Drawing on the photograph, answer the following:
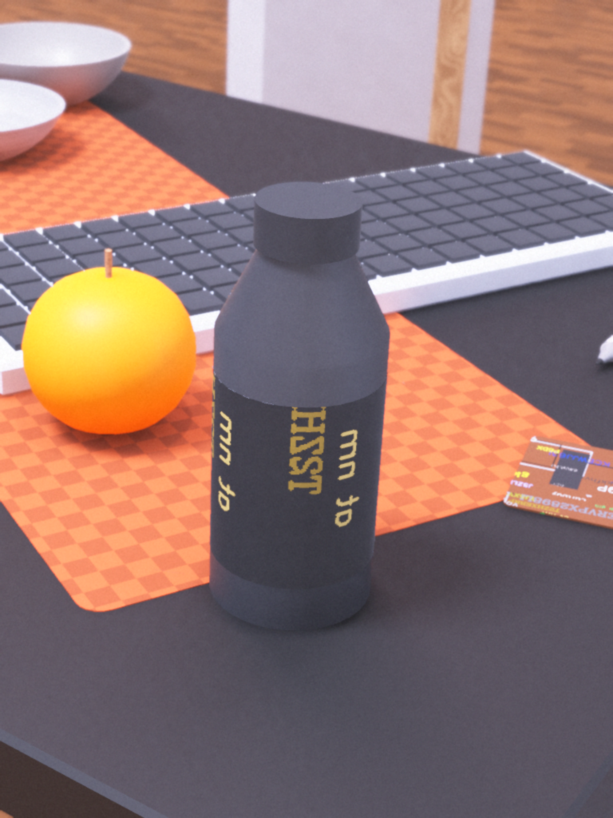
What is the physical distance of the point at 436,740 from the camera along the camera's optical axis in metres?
0.408

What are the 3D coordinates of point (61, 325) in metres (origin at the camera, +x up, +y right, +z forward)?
(0.029, -0.085, 0.520)

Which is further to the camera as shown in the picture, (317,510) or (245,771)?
(317,510)

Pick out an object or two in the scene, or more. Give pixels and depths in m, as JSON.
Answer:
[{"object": "bottle", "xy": [298, 416], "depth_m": 0.416}]

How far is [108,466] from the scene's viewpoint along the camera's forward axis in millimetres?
531

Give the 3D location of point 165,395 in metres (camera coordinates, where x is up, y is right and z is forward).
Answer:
(0.005, -0.050, 0.532)

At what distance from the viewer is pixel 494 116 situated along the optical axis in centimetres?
345.4

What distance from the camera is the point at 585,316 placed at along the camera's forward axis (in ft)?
2.193

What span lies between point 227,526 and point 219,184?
39.2 cm

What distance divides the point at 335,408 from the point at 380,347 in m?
0.022

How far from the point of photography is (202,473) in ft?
1.738

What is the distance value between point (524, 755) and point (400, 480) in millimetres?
146

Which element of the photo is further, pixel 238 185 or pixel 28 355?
pixel 238 185

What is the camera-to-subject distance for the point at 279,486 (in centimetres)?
42.7

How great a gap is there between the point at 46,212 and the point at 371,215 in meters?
0.164

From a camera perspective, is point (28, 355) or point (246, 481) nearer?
point (246, 481)

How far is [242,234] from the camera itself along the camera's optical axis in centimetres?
69.1

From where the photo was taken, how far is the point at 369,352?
41.6cm
